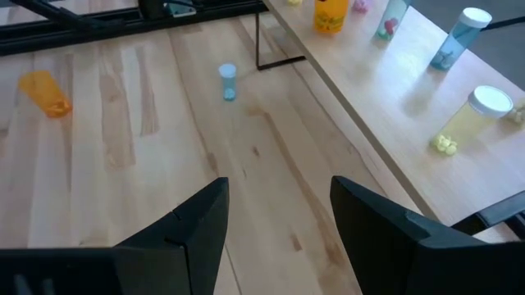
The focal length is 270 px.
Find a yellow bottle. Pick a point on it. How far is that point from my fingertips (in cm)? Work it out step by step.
Where the fingertips would meet: pixel (286, 191), depth ≈ 10.9 cm
Yellow bottle: pixel (325, 20), depth ≈ 32.6 cm
Forward = object depth − fingertip depth = 32.6 − 10.9 = 21.7 cm
Right of the fingertips ≈ 6.9 cm
Down from the fingertips ≈ -17.4 cm
Straight-line distance = √(forward² + right² + down²) = √(21.7² + 6.9² + (-17.4)²) = 28.7 cm
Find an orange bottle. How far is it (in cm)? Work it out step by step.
Pixel: (37, 84)
Edges: (36, 103), (56, 83)
Size in the image = √((56 − 36)² + (103 − 83)²) = 28 px
Actual size ≈ 4.3 cm
Distance = focal length × actual size ÷ size in the image = 270 × 4.3 ÷ 28 = 41.5 cm
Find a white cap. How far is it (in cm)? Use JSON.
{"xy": [489, 101], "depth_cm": 19.0}
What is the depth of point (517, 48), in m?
2.06
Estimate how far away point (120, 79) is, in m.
0.48
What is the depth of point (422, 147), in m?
0.24
